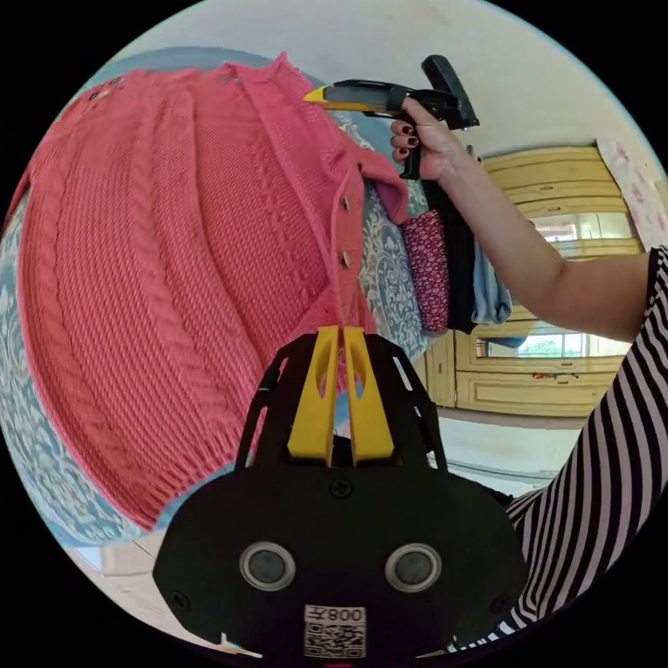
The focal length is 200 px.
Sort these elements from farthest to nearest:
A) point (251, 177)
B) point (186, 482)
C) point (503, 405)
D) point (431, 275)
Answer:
point (503, 405), point (431, 275), point (251, 177), point (186, 482)

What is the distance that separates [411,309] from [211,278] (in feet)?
1.742

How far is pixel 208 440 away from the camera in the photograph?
19.6cm

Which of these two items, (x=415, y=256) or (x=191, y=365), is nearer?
(x=191, y=365)

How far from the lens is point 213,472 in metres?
0.190

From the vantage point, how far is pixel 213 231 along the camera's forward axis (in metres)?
0.214

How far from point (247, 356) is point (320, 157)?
0.390 meters

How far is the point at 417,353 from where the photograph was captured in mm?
589

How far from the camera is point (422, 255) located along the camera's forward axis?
0.531 metres

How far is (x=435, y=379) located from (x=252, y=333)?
1884mm

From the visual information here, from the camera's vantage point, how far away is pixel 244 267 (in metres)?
0.244

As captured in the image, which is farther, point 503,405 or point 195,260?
point 503,405

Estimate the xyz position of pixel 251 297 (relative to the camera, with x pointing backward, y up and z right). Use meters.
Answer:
(-0.250, 0.048, -0.108)

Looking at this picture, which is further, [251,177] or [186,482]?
[251,177]

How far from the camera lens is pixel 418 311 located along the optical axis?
2.006ft

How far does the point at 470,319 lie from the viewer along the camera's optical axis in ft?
1.719

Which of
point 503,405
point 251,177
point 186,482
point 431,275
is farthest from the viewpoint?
point 503,405

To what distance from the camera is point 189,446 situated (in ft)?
0.582

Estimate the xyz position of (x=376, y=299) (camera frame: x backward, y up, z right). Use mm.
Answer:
(-461, 82, 99)

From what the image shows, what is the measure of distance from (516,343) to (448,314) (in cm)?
124.5

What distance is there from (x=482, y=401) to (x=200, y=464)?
2.089 metres

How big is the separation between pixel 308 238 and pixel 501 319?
0.556 meters

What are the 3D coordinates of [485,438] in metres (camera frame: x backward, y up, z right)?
(-1.437, -1.002, 1.451)
